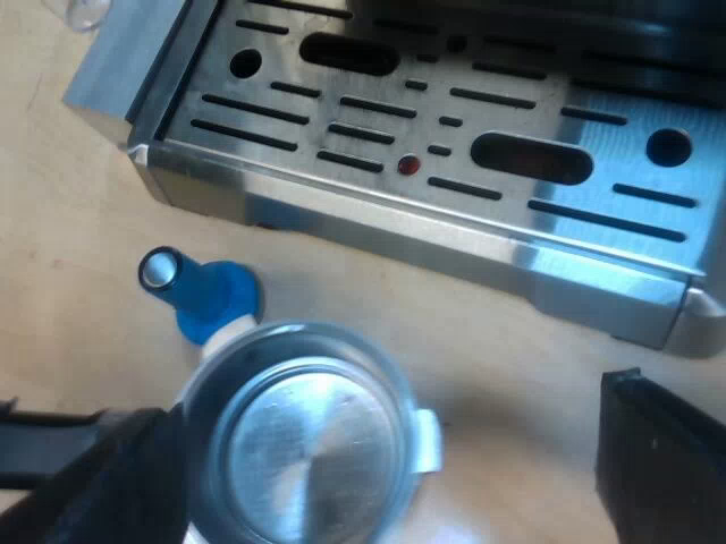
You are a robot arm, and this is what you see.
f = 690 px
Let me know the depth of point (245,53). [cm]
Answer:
38.6
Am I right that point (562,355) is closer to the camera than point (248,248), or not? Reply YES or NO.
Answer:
YES
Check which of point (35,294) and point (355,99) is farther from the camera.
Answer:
point (35,294)
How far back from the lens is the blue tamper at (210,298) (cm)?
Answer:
36.8
